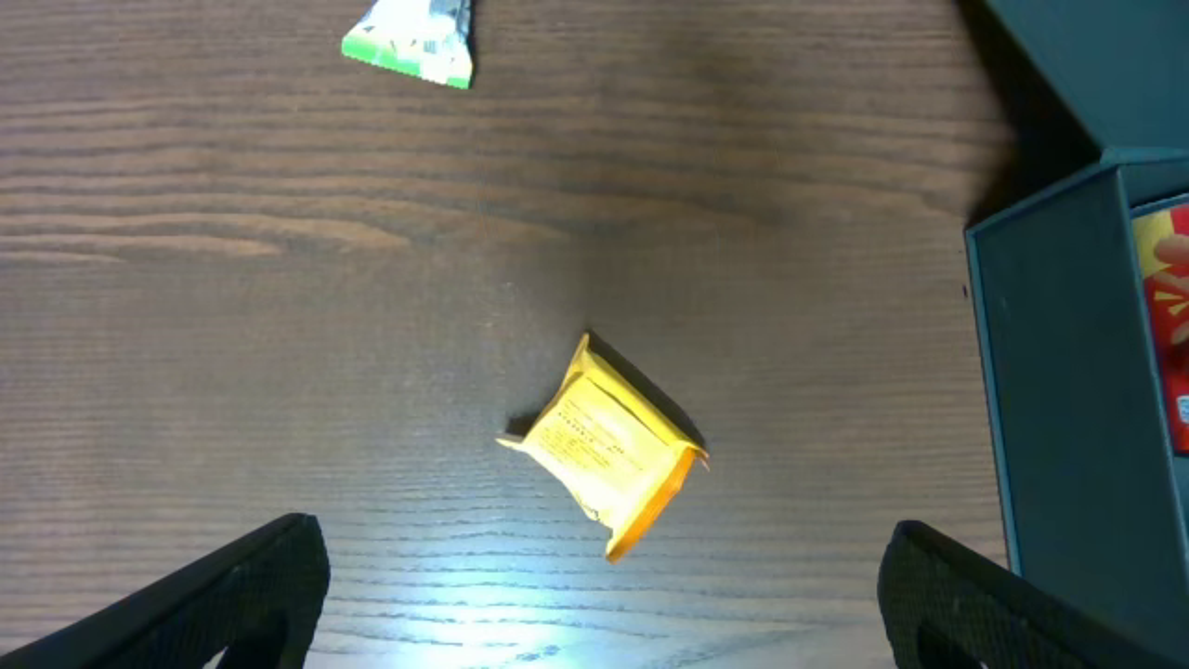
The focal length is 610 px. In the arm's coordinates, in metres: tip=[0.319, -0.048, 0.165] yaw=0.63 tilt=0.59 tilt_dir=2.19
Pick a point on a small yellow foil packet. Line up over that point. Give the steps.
Small yellow foil packet: pixel (604, 443)
Where the gripper would land: (591, 469)
Gap right in the image: about 0.005 m
Gap up in the image: about 0.010 m
Image right, in the arm's axes = (cos(yaw), sin(yaw)) = (cos(0.63), sin(0.63)) = (0.808, 0.589)
Image up, in the arm's axes = (-sin(yaw), cos(yaw)) = (-0.589, 0.808)
Move = gap right * image right + gap up * image up = 0.005 * (0.808, 0.589) + 0.010 * (-0.589, 0.808) = (-0.002, 0.011) m
New position = tip + move = (0.319, -0.048) + (-0.002, 0.011) = (0.317, -0.037) m
Distance to move = sqrt((-0.002)^2 + 0.011^2) = 0.011 m
Lined up already (within 0.02 m)? 0.011 < 0.02, so yes
